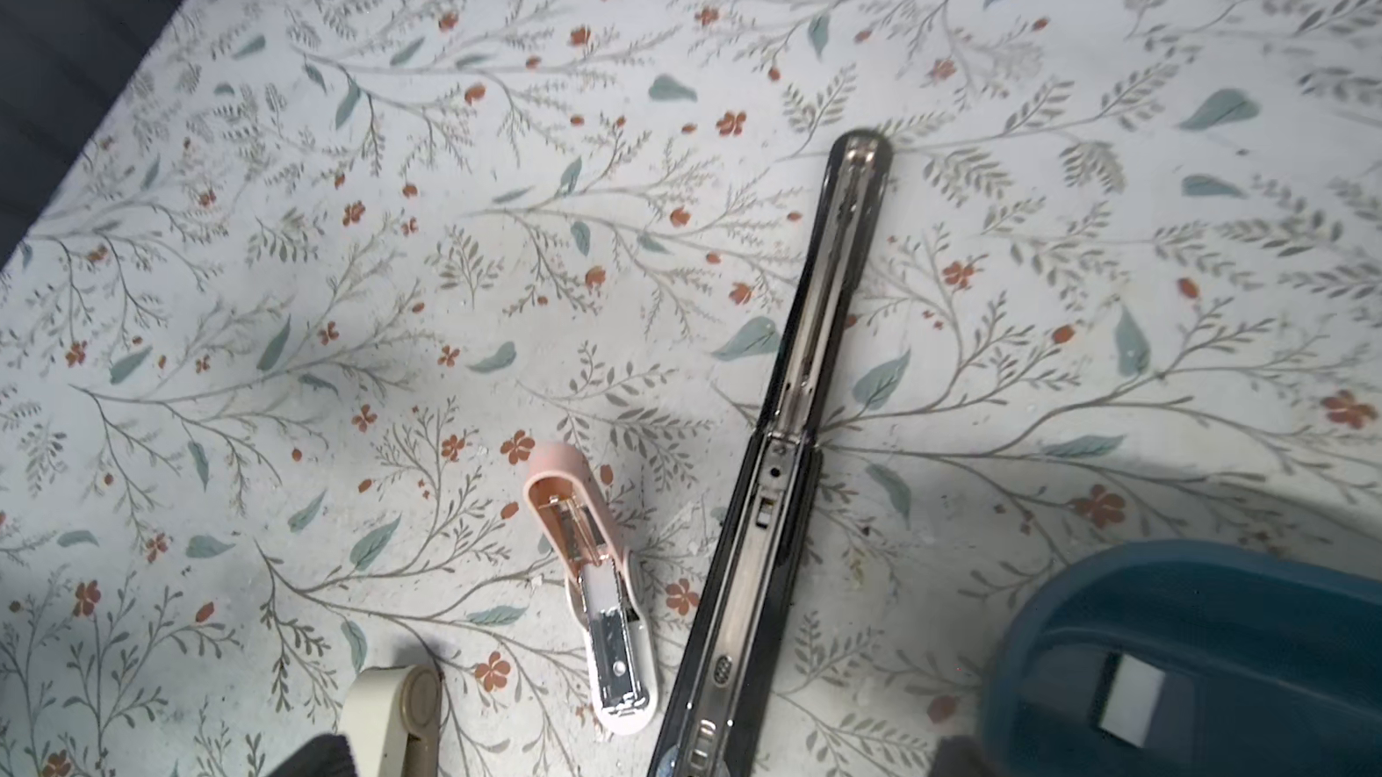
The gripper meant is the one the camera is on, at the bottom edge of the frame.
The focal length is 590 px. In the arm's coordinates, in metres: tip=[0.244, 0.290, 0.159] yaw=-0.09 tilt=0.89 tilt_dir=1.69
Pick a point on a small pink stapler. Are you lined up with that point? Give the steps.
Small pink stapler: at (565, 499)
Spot straight below the gripper: (721, 731)
Error right in the image ≈ -0.049 m
Error up in the image ≈ 0.072 m
Image right, in the arm's axes = (cos(yaw), sin(yaw)) = (cos(-0.09), sin(-0.09)) = (0.996, -0.090)
Image up, in the arm's axes = (-sin(yaw), cos(yaw)) = (0.090, 0.996)
Move = error right × image right + error up × image up = -0.049 × (0.996, -0.090) + 0.072 × (0.090, 0.996) = (-0.042, 0.076) m
Target = tip + move = (0.244, 0.290) + (-0.042, 0.076) = (0.202, 0.366) m
Length of the move = √((-0.042)² + 0.076²) = 0.087 m
Lined up (within 0.02 m)? 0.087 ≥ 0.02, so no
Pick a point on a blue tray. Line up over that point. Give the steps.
Blue tray: at (1320, 762)
Spot straight below the gripper: (721, 731)
Error right in the image ≈ 0.181 m
Error up in the image ≈ -0.008 m
Image right, in the arm's axes = (cos(yaw), sin(yaw)) = (cos(-0.09), sin(-0.09)) = (0.996, -0.090)
Image up, in the arm's axes = (-sin(yaw), cos(yaw)) = (0.090, 0.996)
Move = error right × image right + error up × image up = 0.181 × (0.996, -0.090) + (-0.008) × (0.090, 0.996) = (0.180, -0.024) m
Target = tip + move = (0.244, 0.290) + (0.180, -0.024) = (0.424, 0.266) m
Length of the move = √(0.180² + (-0.024)²) = 0.182 m
Lined up to begin with (within 0.02 m)? 0.182 ≥ 0.02, so no
